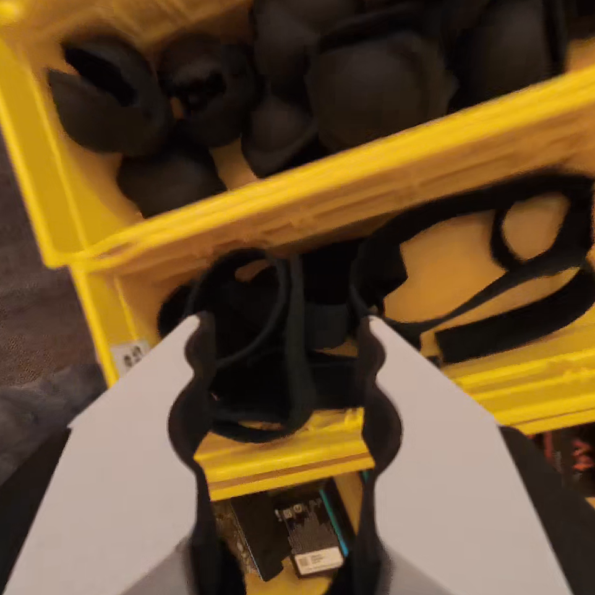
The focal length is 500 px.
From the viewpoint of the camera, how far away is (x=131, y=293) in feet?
0.796

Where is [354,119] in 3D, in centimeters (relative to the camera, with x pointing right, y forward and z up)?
(2.2, 21.0, 6.6)

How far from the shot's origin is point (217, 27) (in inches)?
10.35

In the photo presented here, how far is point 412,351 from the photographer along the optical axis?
11.5 cm

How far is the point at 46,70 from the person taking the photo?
241 mm

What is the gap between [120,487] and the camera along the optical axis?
0.249 feet

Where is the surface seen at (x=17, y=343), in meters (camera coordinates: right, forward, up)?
(-0.690, 1.209, -0.127)

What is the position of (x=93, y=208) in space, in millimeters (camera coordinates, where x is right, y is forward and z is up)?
(-101, 253, 40)

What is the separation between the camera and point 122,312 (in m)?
0.232

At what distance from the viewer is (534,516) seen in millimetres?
71

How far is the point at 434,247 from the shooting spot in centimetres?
28.1

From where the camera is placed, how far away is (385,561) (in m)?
0.064
